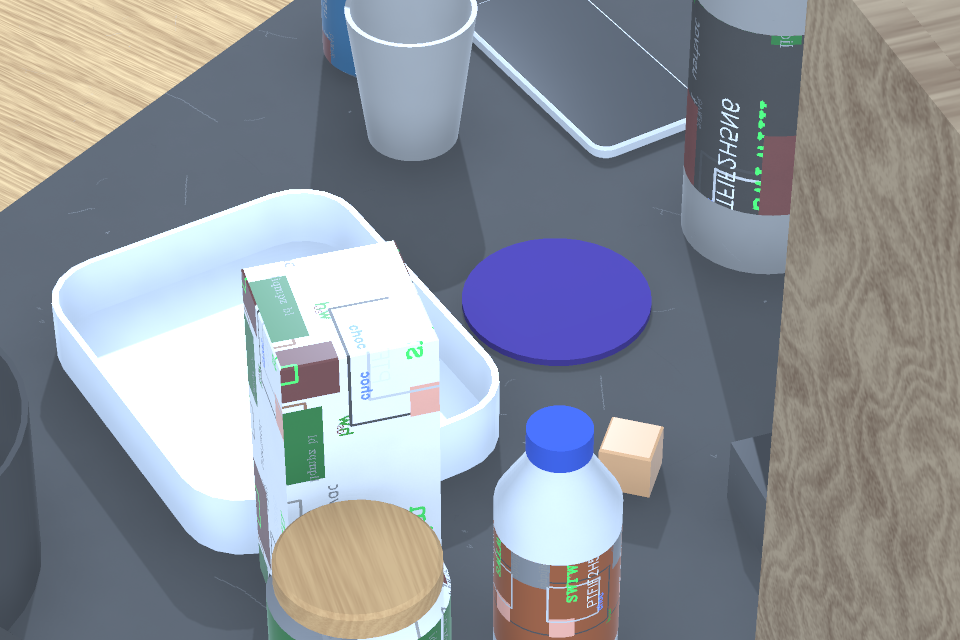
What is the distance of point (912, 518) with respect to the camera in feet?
3.232

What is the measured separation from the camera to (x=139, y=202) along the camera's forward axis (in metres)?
1.723

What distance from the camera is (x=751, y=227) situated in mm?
1657

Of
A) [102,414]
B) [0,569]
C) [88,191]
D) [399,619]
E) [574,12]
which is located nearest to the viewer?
[399,619]

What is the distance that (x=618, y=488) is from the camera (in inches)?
55.32

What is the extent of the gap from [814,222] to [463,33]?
2.338ft

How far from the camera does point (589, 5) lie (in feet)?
6.076

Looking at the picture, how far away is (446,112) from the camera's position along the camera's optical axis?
1733 millimetres

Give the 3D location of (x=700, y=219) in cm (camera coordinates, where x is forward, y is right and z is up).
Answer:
(167.5, 11.8, 5.4)

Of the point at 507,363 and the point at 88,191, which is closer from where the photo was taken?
the point at 507,363

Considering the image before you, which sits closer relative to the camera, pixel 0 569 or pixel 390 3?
pixel 0 569

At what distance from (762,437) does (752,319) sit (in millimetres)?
137

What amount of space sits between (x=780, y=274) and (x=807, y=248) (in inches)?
25.98

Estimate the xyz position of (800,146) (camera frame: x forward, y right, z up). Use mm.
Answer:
(1004, 102, 55)

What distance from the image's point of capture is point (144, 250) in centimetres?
164.1

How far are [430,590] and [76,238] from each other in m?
0.434

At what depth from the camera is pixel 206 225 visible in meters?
1.654
